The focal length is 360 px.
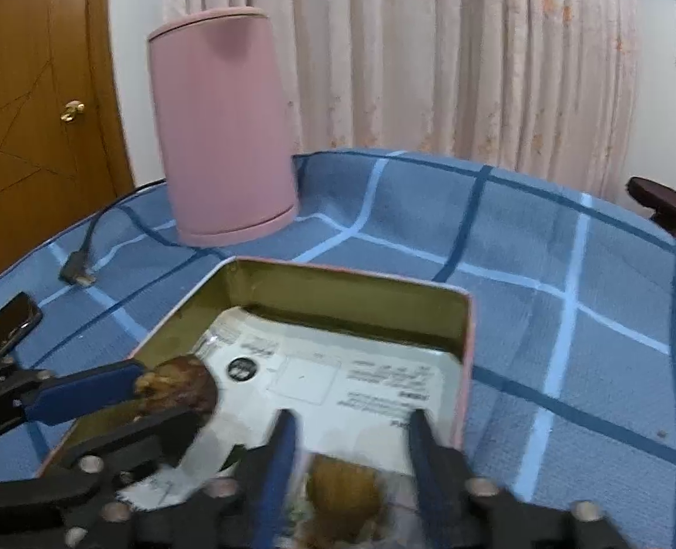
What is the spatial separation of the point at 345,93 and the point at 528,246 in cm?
84.3

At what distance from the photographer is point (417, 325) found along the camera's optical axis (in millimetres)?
200

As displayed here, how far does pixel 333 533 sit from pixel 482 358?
0.132m

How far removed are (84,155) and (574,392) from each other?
1.135 m

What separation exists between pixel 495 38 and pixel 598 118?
0.996 meters

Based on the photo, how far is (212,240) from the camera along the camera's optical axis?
0.334m

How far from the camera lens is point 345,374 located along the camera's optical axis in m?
0.191

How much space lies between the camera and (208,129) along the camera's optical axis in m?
0.285

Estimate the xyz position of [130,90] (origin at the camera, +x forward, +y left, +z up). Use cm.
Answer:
(78.2, 56.9, 53.7)

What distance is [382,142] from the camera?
3.686 feet

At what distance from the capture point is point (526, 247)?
0.277 m

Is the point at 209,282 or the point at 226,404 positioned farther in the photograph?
the point at 209,282

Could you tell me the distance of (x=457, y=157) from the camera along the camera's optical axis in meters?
1.297

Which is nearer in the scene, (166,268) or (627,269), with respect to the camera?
(627,269)

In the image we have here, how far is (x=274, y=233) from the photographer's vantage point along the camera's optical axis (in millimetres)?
348

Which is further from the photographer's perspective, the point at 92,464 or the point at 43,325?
the point at 43,325

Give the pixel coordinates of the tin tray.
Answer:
[468, 339]

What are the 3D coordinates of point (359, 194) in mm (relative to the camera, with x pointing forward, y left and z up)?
(369, -22, 84)

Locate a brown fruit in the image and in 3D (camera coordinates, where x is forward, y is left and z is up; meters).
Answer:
(345, 491), at (0.109, -0.002, -0.076)
